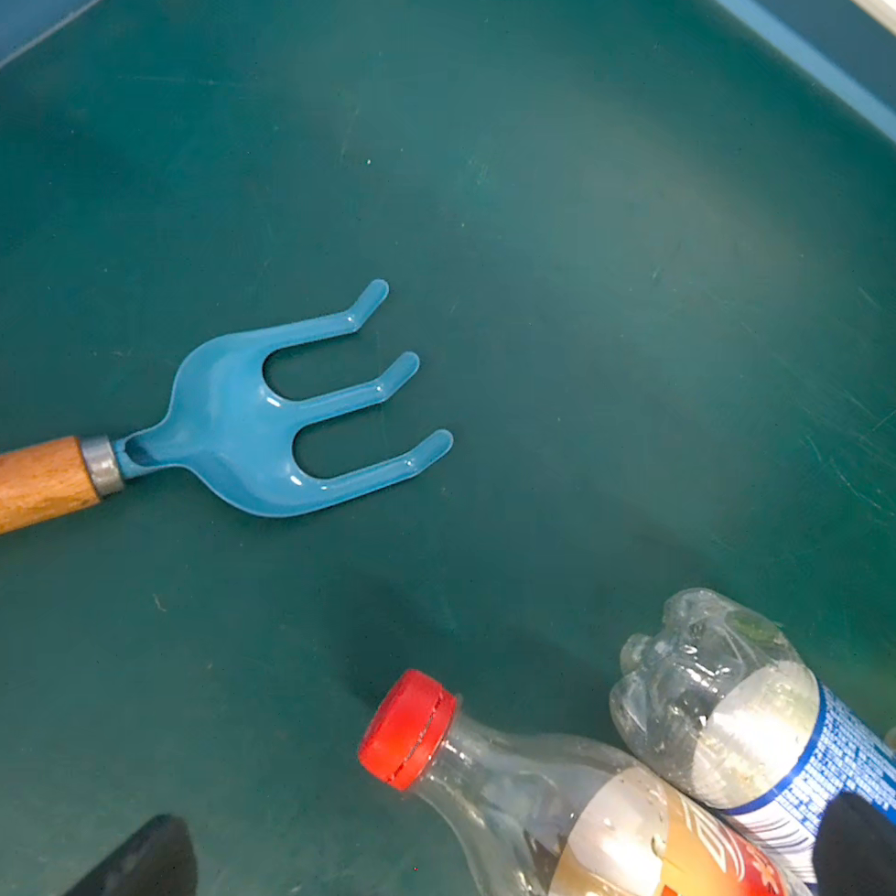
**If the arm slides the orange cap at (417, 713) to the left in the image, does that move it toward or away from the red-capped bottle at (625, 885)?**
away from

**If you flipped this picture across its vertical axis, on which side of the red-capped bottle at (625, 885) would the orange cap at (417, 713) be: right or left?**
right

